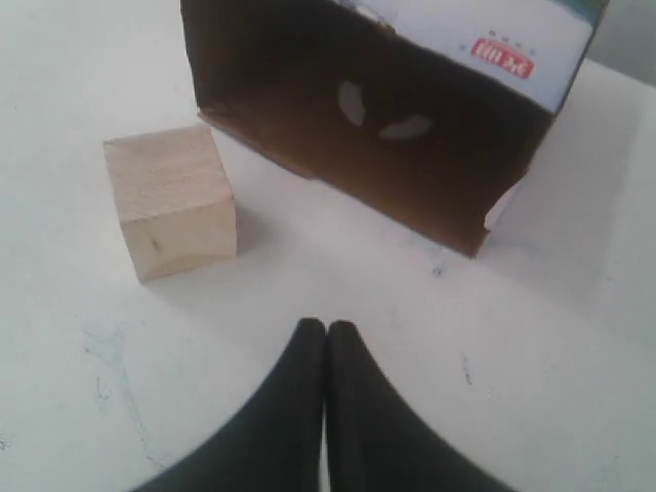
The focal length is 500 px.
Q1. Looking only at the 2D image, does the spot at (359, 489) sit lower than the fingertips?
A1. Yes.

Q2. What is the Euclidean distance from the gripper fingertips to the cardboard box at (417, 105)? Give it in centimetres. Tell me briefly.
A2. Straight-line range from the fingertips to the cardboard box at (417, 105): 34.3 cm.

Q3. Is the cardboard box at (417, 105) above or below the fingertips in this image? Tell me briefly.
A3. The cardboard box at (417, 105) appears above the fingertips in the image.

